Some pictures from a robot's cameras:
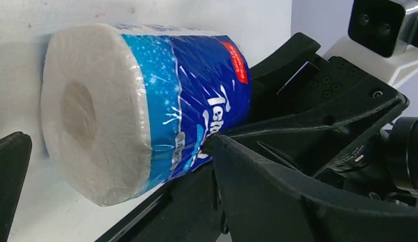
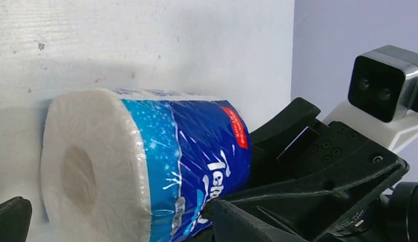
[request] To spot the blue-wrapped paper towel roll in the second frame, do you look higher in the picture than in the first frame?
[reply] No
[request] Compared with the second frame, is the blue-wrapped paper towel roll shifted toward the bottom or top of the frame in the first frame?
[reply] Top
